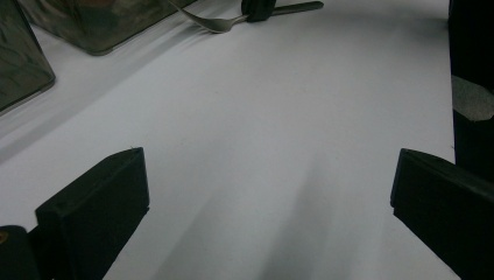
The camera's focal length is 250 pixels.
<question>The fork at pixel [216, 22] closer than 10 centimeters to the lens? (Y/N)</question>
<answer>N</answer>
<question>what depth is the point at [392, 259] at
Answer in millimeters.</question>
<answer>Around 133 millimeters.</answer>
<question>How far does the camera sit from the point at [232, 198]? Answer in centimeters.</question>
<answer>Close to 14.0 centimeters.</answer>
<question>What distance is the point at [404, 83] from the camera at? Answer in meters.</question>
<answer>That's 0.235 meters.</answer>
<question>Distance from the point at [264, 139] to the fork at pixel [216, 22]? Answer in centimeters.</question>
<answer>About 14.0 centimeters, straight-line.</answer>
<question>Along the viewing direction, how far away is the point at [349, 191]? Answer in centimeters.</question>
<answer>15.5 centimeters, roughly.</answer>
